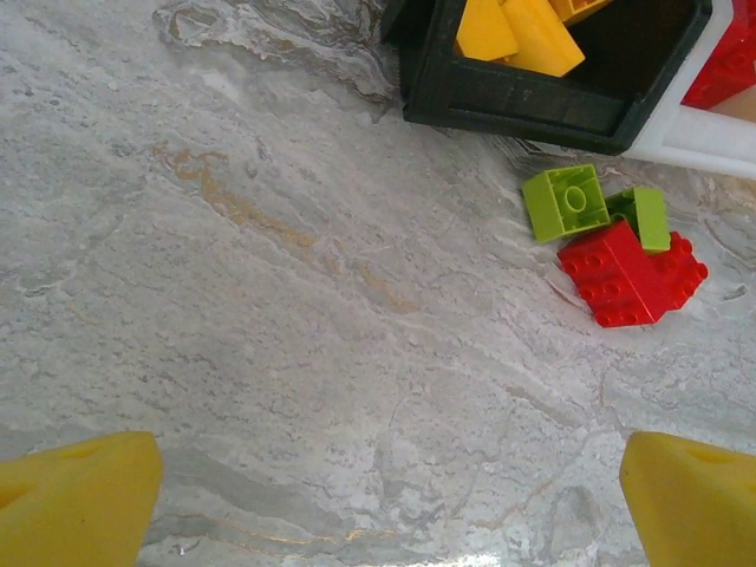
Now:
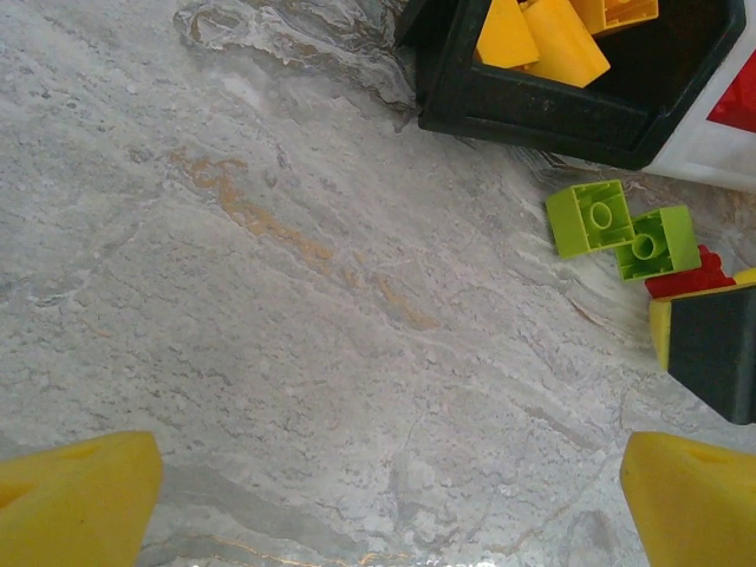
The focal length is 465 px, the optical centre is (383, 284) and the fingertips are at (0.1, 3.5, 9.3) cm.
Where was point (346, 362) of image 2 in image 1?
[329, 345]
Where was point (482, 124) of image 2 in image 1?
[464, 115]
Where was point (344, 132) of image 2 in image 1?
[322, 124]
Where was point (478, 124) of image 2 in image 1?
[460, 115]
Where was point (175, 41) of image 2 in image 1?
[154, 39]
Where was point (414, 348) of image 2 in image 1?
[395, 332]
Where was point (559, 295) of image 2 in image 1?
[538, 278]
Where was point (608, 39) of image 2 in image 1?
[580, 26]
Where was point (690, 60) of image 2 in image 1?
[662, 47]
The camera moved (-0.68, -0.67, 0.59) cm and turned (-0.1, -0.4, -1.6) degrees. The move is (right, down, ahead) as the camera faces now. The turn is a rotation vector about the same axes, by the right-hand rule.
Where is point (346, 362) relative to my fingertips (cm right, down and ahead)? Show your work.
In image 1: (329, 345)
Lens distortion: small
With the camera's turn undone = (329, 345) rotated by (0.1, 0.4, 1.6) degrees = (331, 343)
Disparity in y = 343 - 362 = -19 px
Pixels from centre = 343 - 284 = 59 px
Depth = (focal length * move down - pixels from centre * move ahead) / disparity = (465 * (-0.67) - 59 * 0.59) / (-19) = (-311.55 - 34.81) / (-19) = -346.36 / (-19) = 18.2 cm
Right of the camera = (x - centre x) * depth / focal length = (346 - 383) * 18.2 / 465 = -1.4 cm
Down from the camera = (y - centre y) * depth / focal length = (362 - 284) * 18.2 / 465 = 3.1 cm
From the fingertips = (right, down, depth) - fingertips = (-1.4, 3.1, 18.2) - (0.1, 3.5, 9.3) = (-1.5, -0.4, 8.9) cm
Between the fingers? no
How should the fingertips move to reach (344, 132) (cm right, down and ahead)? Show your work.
In image 1: (322, 124)
Lens distortion: small
With the camera's turn undone = (322, 124) rotated by (0.1, 0.4, 1.6) degrees = (330, 122)
Disparity in x = 330 - 344 = -14 px
Pixels from centre = 330 - 383 = -53 px
Depth = (focal length * move right - pixels from centre * move ahead) / disparity = (465 * (-0.68) - (-53) * 0.59) / (-14) = (-316.2 - (-31.27)) / (-14) = -284.93 / (-14) = 20.4 cm
Right of the camera = (x - centre x) * depth / focal length = (344 - 383) * 20.4 / 465 = -1.7 cm
Down from the camera = (y - centre y) * depth / focal length = (132 - 284) * 20.4 / 465 = -6.7 cm
From the fingertips = (right, down, depth) - fingertips = (-1.7, -6.7, 20.4) - (0.1, 3.5, 9.3) = (-1.8, -10.2, 11.1) cm
Between the fingers? no
